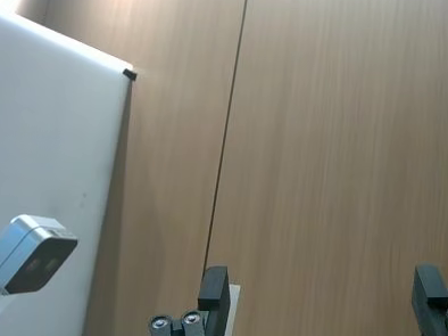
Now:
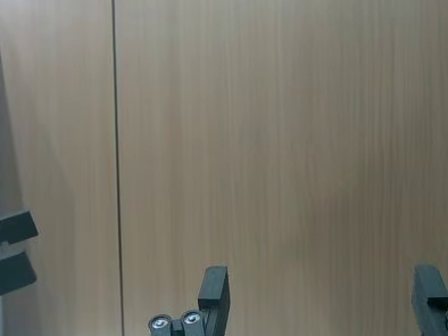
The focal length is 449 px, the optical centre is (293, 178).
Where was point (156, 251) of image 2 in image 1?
[232, 315]
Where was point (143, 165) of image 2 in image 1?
[234, 232]
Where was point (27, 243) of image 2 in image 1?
[114, 289]
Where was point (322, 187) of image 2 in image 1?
[404, 276]
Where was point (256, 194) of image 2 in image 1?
[337, 273]
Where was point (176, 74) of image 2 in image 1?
[278, 153]
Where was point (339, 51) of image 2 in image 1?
[434, 149]
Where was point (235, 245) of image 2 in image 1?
[310, 321]
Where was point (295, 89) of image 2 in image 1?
[388, 179]
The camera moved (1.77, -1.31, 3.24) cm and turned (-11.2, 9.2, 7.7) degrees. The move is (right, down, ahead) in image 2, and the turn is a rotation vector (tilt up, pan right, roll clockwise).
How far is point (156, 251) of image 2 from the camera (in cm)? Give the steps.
In image 1: (232, 315)
Lens distortion: small
With the camera's turn undone = (232, 315) rotated by (11.2, -9.2, -7.7) degrees = (174, 238)
Disparity in x = 174 − 156 = 18 px
Pixels from centre = 174 − 293 = -119 px
Depth = (focal length × move right − pixels from centre × move ahead) ÷ disparity = (449 × 1.77 − (-119) × 3.24) ÷ 18 = (794.73 − (-385.56)) ÷ 18 = 1180.29 ÷ 18 = 65.6 cm
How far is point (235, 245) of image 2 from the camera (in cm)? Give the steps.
In image 1: (310, 321)
Lens distortion: small
With the camera's turn undone = (310, 321) rotated by (11.2, -9.2, -7.7) degrees = (251, 231)
Disparity in x = 251 − 235 = 16 px
Pixels from centre = 251 − 293 = -42 px
Depth = (focal length × move right − pixels from centre × move ahead) ÷ disparity = (449 × 1.77 − (-42) × 3.24) ÷ 16 = (794.73 − (-136.08)) ÷ 16 = 930.81 ÷ 16 = 58.2 cm
